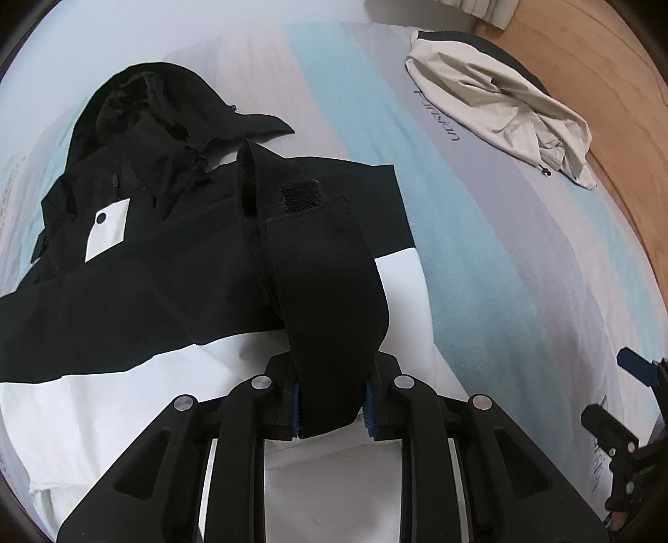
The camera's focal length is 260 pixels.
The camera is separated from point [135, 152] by 7.0 inches.
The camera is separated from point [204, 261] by 7.4 inches.
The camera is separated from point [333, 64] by 13.8 inches.
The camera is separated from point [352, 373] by 3.4 inches.
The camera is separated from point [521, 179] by 11.6 inches.
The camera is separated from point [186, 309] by 6.7 inches.
